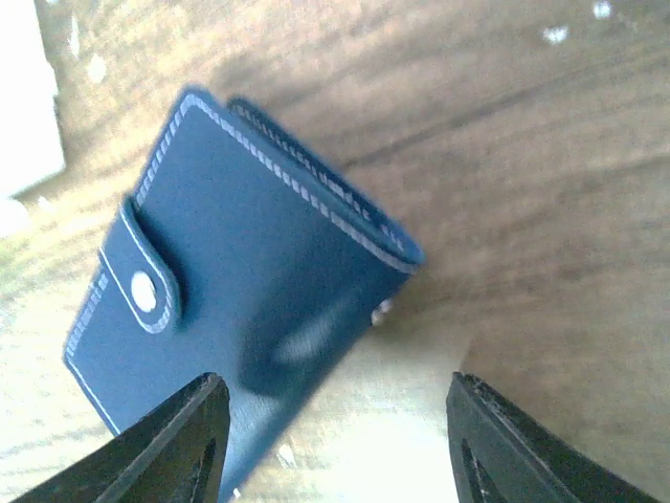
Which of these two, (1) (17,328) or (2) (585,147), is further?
(1) (17,328)

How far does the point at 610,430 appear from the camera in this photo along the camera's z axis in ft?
0.276

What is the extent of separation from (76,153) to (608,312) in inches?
7.23

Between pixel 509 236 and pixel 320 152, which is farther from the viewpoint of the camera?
pixel 320 152

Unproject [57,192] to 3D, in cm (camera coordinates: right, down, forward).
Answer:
(-11.5, -2.5, 16.9)

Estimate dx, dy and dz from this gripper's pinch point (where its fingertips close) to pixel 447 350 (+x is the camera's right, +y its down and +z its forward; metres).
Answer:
(0.026, -0.010, 0.004)

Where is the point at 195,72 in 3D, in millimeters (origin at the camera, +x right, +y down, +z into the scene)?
(-44, -57, 130)

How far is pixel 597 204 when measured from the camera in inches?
3.26

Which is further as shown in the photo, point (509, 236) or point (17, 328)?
point (17, 328)

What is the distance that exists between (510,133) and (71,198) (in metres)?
0.163

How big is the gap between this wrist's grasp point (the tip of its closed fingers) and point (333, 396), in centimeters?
2.0

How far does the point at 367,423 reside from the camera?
0.110m

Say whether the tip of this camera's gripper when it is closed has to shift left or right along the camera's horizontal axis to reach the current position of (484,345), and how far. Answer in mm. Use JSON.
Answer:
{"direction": "right", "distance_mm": 34}

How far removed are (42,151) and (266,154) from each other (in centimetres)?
13.2

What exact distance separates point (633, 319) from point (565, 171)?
0.033 meters

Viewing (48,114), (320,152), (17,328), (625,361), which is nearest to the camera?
(625,361)

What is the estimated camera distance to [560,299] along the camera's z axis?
87mm

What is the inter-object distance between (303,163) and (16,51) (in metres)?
0.164

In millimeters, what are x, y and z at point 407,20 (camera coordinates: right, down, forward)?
(18, -56, 98)

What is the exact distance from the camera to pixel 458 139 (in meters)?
0.094

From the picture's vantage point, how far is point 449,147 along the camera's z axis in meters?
0.095

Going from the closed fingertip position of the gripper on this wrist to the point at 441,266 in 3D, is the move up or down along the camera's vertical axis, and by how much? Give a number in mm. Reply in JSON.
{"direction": "up", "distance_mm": 31}

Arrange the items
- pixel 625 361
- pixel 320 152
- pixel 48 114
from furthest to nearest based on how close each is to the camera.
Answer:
pixel 48 114
pixel 320 152
pixel 625 361

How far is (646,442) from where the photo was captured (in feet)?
0.268

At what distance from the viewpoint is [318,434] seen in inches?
4.62

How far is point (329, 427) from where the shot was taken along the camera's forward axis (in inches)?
4.55

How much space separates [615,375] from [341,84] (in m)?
0.092
